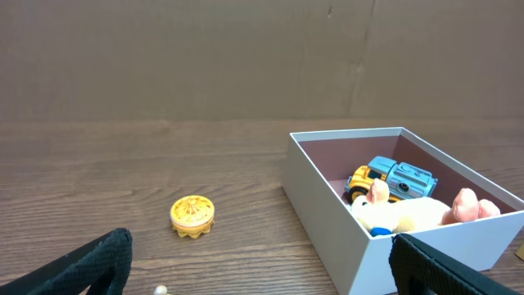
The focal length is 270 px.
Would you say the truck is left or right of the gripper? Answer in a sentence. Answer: That's right.
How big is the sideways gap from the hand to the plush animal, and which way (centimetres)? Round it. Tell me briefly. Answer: For the plush animal: 17 centimetres to the right.
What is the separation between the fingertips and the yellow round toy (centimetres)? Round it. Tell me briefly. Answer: 24 centimetres from the fingertips.
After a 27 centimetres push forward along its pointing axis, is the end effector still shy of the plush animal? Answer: no
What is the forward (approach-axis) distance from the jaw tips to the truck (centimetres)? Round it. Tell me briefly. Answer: The truck: 21 centimetres.
